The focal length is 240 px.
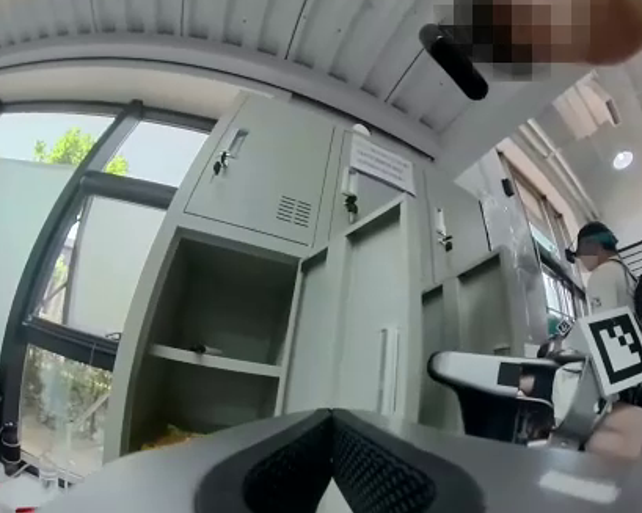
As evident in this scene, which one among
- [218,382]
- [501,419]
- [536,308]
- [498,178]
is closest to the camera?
[501,419]

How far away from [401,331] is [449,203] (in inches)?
27.19

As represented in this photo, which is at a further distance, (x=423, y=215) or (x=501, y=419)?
(x=423, y=215)

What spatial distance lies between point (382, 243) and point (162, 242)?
37.0 cm

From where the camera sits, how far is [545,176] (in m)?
3.815

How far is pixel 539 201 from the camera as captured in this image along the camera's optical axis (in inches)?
167.45

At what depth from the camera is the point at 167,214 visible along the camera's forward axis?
41.0 centimetres

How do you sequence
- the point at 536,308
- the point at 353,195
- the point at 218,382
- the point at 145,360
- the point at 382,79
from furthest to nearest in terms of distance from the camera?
the point at 382,79 > the point at 536,308 > the point at 218,382 > the point at 353,195 > the point at 145,360

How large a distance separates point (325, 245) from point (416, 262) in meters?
0.199

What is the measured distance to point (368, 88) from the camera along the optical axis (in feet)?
5.063

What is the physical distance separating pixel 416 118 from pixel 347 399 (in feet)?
6.641

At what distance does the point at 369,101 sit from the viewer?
1548 mm

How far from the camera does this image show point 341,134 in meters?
0.673

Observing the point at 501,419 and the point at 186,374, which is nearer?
the point at 501,419

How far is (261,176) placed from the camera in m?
0.513

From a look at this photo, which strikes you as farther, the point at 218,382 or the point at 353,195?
the point at 218,382

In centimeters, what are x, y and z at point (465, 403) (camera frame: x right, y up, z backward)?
(13.4, -13.3, -16.9)

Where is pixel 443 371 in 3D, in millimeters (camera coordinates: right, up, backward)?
(106, -97, -173)

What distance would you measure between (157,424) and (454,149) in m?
2.132

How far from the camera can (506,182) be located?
218.5 centimetres

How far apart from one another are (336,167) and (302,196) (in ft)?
0.493

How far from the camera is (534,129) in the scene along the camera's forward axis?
323.4 centimetres

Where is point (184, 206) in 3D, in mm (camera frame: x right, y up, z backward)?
(-260, 102, -428)
